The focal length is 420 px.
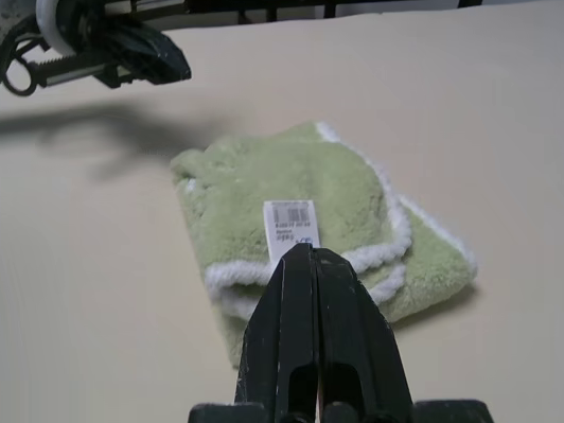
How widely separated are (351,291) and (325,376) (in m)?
0.023

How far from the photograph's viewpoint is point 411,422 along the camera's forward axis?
0.061 meters

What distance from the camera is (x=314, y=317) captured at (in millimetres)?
87

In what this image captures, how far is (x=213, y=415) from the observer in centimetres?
6.2

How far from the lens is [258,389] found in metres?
0.072

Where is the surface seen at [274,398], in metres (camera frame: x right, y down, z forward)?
(-0.001, 0.032, 0.069)

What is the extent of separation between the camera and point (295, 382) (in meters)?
0.073

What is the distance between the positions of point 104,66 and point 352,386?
33.0 cm

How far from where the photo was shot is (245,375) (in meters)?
0.077

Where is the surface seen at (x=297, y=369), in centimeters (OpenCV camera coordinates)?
(0.3, 2.9, 7.4)

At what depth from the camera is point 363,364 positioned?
0.074 metres

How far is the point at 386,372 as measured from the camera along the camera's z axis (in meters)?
0.074

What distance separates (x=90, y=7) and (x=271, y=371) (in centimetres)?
32.8

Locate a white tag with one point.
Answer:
(292,228)
